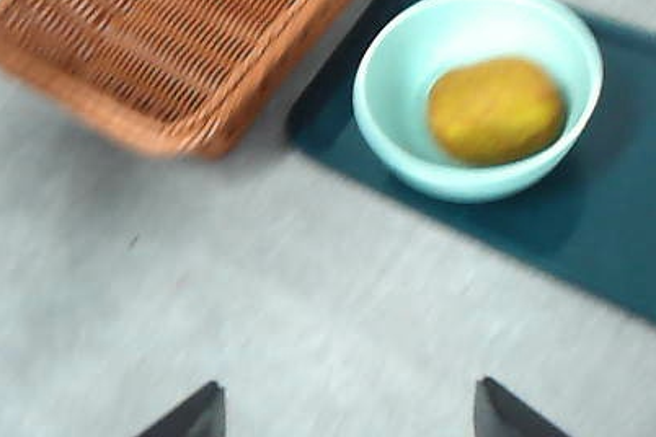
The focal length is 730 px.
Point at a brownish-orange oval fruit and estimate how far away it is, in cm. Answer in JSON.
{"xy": [496, 108], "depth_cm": 37.3}
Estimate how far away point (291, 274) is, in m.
0.409
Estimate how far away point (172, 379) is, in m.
0.394
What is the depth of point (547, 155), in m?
0.342
